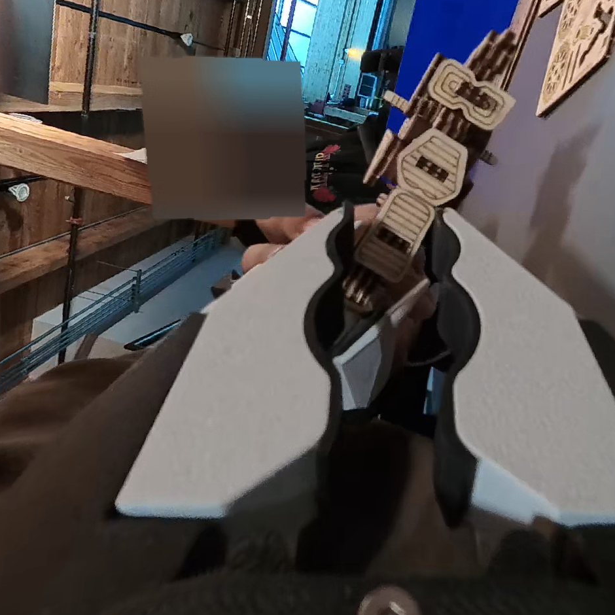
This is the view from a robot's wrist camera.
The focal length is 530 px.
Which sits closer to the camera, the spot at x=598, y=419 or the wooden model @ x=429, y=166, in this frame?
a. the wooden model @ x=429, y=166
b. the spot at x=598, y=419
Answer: b. the spot at x=598, y=419
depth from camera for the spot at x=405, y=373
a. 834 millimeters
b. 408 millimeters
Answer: b. 408 millimeters
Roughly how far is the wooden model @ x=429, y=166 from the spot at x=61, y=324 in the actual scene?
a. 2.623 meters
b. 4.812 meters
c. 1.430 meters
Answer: b. 4.812 meters
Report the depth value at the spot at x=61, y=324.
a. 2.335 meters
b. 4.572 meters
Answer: b. 4.572 meters
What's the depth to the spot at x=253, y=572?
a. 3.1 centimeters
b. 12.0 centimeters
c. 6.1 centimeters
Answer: c. 6.1 centimeters
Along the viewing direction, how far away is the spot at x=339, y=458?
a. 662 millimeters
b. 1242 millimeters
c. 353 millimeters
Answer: c. 353 millimeters
